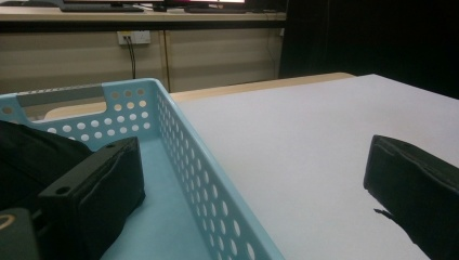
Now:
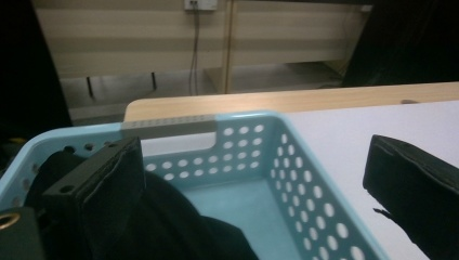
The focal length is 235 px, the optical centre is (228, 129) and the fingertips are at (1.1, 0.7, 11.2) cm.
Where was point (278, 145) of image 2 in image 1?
[158, 103]
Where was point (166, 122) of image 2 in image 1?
[58, 89]
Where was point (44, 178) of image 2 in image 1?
out of view
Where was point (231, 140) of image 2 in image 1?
[119, 103]
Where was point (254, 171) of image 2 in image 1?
[149, 132]
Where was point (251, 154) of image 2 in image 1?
[141, 115]
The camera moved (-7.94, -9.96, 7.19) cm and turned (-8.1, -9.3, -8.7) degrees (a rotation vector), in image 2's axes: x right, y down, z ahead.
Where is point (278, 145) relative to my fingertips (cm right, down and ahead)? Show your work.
Same point in image 1: (158, 103)
Lens distortion: small
Without the rotation = (158, 103) rotated by (8.1, 9.3, 8.7) degrees = (204, 63)
Parallax in y = 63 - 145 = -82 px
Pixels from centre = 63 - 129 = -66 px
Depth = (focal length * move down - pixels from centre * move ahead) / parallax = (235 * (-9.96) - (-66) * 7.19) / (-82) = (-2340.6 - (-474.54)) / (-82) = -1866.06 / (-82) = 22.8 cm
Right of the camera = (x - centre x) * depth / focal length = (278 - 228) * 22.8 / 235 = 4.9 cm
Down from the camera = (y - centre y) * depth / focal length = (145 - 129) * 22.8 / 235 = 1.6 cm
Offset = (right, down, depth) - fingertips = (4.9, 1.6, 22.8) - (1.1, 0.7, 11.2) = (3.8, 0.9, 11.6) cm
Between the fingers? no
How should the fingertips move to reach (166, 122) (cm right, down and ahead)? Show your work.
Same point in image 1: (58, 89)
Lens distortion: small
Without the rotation = (58, 89) rotated by (8.1, 9.3, 8.7) degrees = (115, 38)
Parallax in y = 38 - 122 = -84 px
Pixels from centre = 38 - 129 = -91 px
Depth = (focal length * move down - pixels from centre * move ahead) / parallax = (235 * (-9.96) - (-91) * 7.19) / (-84) = (-2340.6 - (-654.29)) / (-84) = -1686.31 / (-84) = 20.1 cm
Right of the camera = (x - centre x) * depth / focal length = (166 - 228) * 20.1 / 235 = -5.3 cm
Down from the camera = (y - centre y) * depth / focal length = (122 - 129) * 20.1 / 235 = -0.6 cm
Offset = (right, down, depth) - fingertips = (-5.3, -0.6, 20.1) - (1.1, 0.7, 11.2) = (-6.4, -1.3, 8.9) cm
Between the fingers? no
